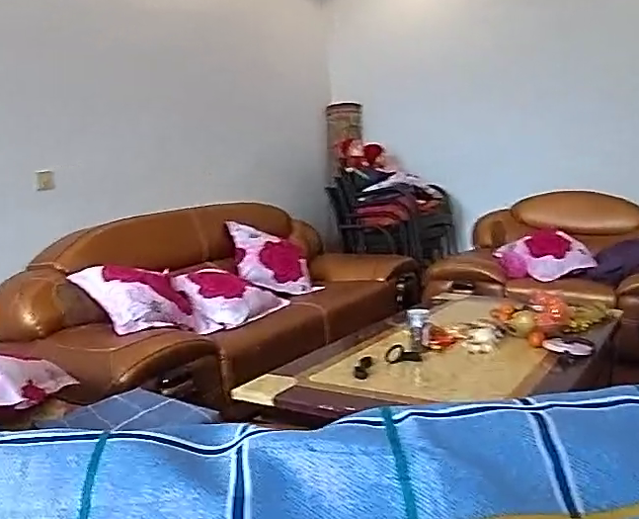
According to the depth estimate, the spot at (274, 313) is 2.54 meters from the camera.
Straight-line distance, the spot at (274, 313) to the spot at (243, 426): 2.23 meters.
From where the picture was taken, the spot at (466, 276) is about 3.20 meters away.
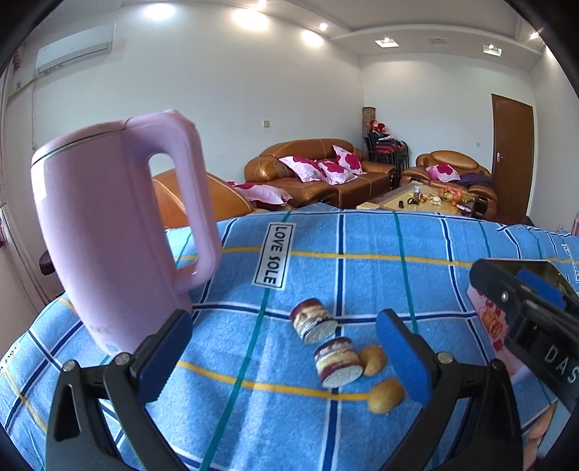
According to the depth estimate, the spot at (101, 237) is 0.13 meters from the camera.
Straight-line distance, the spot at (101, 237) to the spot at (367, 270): 0.26 meters.
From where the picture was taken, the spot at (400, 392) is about 0.11 meters away.
